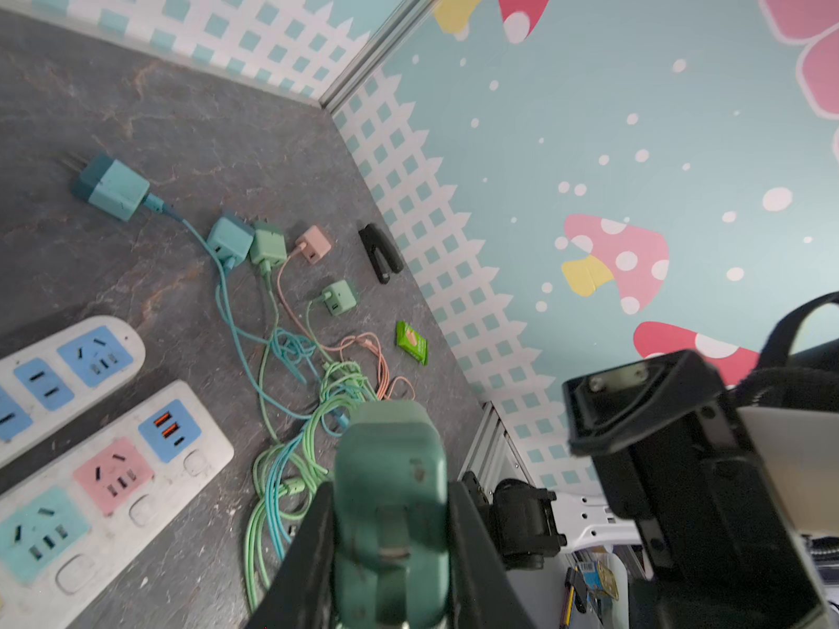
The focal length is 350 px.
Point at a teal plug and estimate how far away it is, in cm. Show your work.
Pixel: (232, 237)
Edges: (218, 258), (243, 222)
Size in pixels = sqrt((243 - 218)^2 + (258 - 222)^2) = 44 px
Actual size: about 4.8 cm
Distance from the camera = focal length * actual size / size in pixels = 350 * 4.8 / 44 = 38.2 cm
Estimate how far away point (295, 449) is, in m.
0.380
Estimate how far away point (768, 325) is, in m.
0.551
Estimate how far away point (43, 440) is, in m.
0.238
